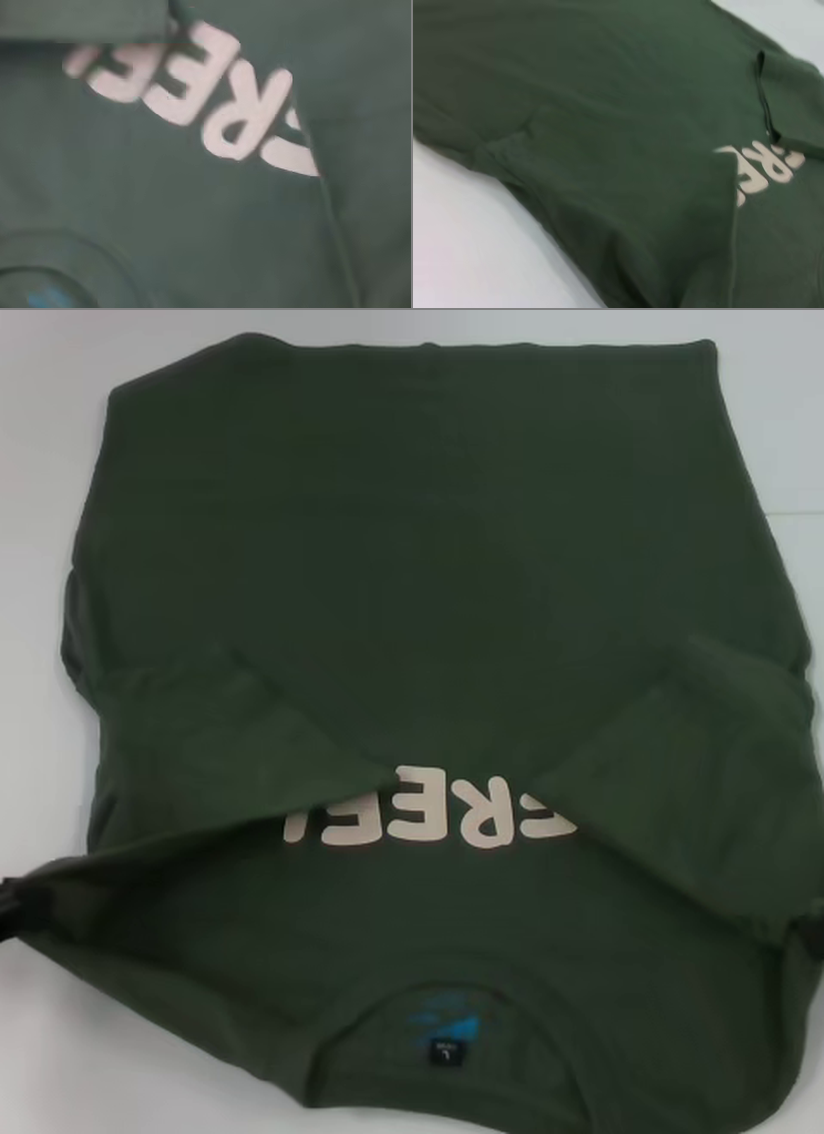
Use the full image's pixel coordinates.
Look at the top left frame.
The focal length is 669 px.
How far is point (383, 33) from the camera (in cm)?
30.3
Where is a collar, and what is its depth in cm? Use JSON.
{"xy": [131, 304], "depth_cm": 30.2}
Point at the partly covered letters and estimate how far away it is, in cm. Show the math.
Position in the image: (204, 98)
Edges: (188, 124), (233, 38)
Size in the image = √((233 − 188)² + (124 − 38)²) = 97 px
Real size ≈ 5.0 cm
Depth = focal length × real size ÷ size in the image = 669 × 5.0 ÷ 97 = 34.5 cm
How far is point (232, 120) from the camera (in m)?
0.319
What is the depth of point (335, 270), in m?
0.270
